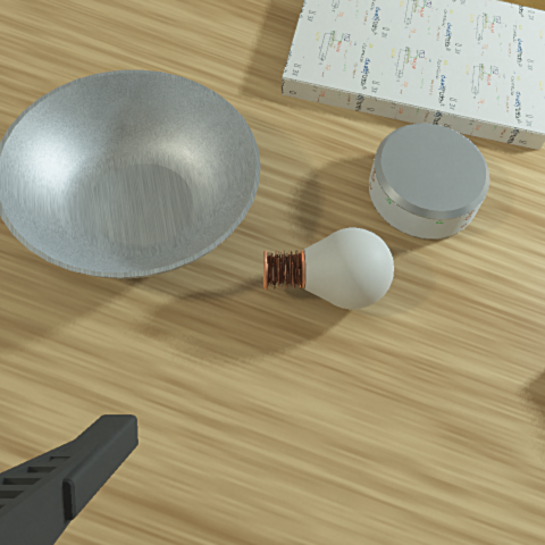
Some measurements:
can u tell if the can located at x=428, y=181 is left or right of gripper right
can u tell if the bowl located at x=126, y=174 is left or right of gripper left
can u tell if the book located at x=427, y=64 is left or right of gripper right
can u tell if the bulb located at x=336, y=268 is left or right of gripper left
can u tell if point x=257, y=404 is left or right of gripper left
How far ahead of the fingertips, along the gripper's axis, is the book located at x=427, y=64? roughly 38.3 cm
